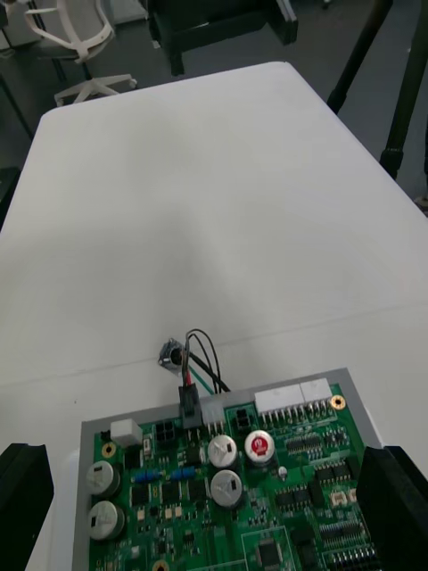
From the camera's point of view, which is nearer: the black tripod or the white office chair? the black tripod
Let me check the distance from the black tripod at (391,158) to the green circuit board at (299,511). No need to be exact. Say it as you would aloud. ninety centimetres
